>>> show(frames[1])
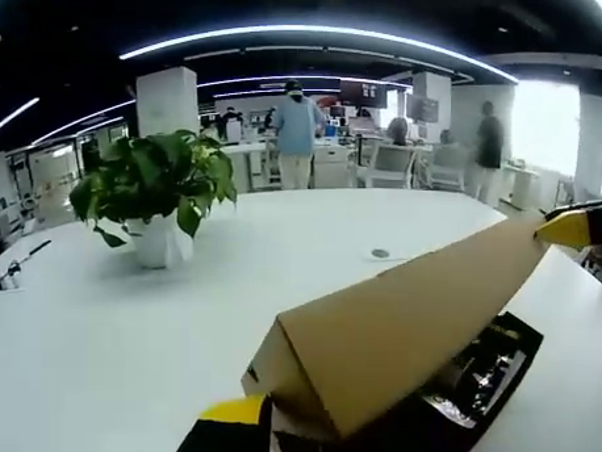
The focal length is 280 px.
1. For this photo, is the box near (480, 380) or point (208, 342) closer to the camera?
The box near (480, 380).
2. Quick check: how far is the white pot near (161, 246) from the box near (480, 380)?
About 58.3 centimetres.
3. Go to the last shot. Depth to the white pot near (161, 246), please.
About 52.7 centimetres.
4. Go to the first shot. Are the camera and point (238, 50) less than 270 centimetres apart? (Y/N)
N.
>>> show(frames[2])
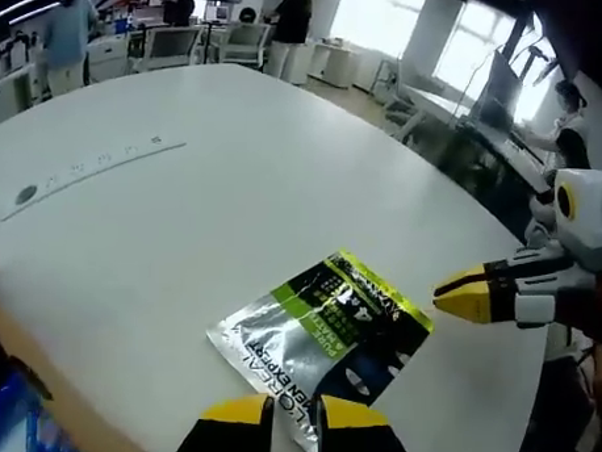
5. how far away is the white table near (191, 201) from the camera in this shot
About 28.2 centimetres.
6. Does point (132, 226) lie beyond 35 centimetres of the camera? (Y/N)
N.
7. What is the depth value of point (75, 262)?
About 19.1 centimetres.
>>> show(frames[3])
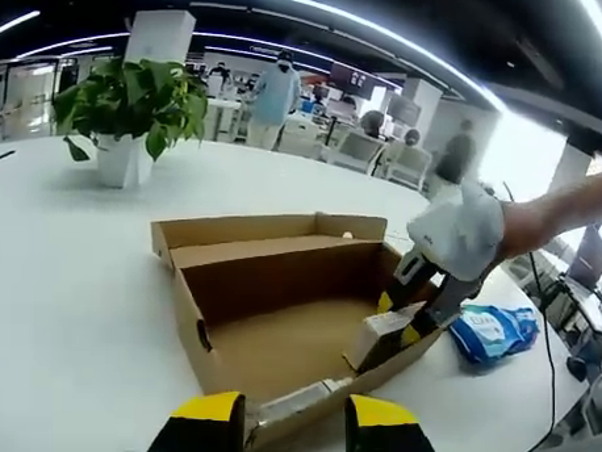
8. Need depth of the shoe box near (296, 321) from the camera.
About 32.5 centimetres.
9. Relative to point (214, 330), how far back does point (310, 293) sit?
About 8.0 centimetres.
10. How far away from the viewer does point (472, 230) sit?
About 18.6 centimetres.
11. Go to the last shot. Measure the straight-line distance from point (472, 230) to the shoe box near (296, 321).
About 22.9 centimetres.
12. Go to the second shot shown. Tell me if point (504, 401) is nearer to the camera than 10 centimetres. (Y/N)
N.
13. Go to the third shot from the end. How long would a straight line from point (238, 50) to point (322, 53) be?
About 155.9 centimetres.
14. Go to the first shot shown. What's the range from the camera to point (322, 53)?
About 460.1 centimetres.
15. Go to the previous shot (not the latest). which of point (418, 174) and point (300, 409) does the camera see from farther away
Point (418, 174).
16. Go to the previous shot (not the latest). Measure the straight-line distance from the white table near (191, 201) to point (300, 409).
About 22.9 centimetres.
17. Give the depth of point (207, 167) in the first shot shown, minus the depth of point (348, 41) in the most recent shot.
-385.8 centimetres.
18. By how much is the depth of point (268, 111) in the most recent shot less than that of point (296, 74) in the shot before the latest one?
64.4 centimetres.
